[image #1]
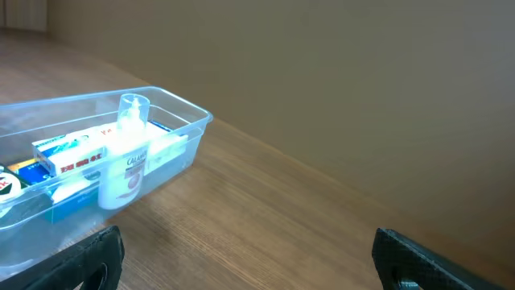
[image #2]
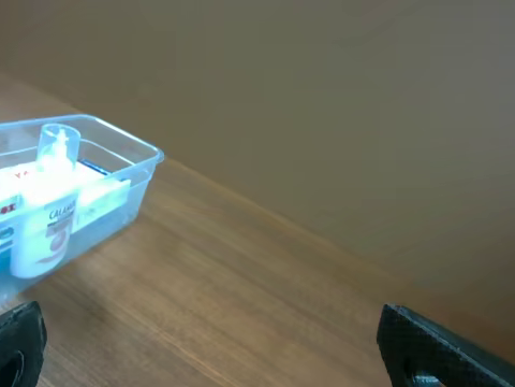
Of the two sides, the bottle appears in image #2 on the left.
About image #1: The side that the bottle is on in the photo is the left.
